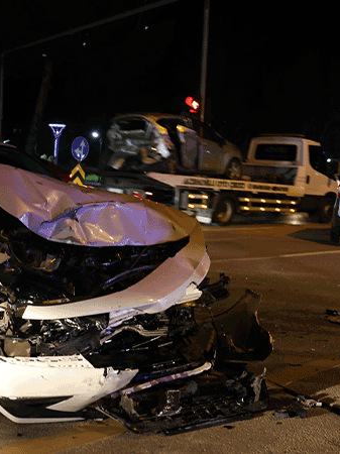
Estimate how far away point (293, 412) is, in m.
4.031
